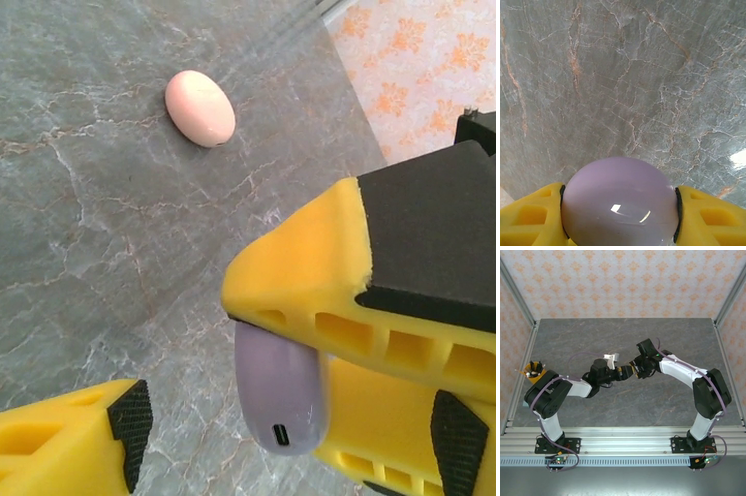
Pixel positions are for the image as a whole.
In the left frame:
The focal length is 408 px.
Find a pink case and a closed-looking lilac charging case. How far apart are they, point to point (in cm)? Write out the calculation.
Pink case: pixel (200, 107), depth ≈ 24.8 cm
Closed-looking lilac charging case: pixel (281, 388), depth ≈ 8.8 cm
Difference across the image ≈ 12.7 cm
Depth difference = 24.8 - 8.8 = 16.0 cm
Distance = √(difference across the image² + depth difference²) = √(12.7² + 16.0²) = 20.4 cm
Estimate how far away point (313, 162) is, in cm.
39.4
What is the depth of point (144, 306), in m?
0.186
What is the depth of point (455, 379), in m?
0.074
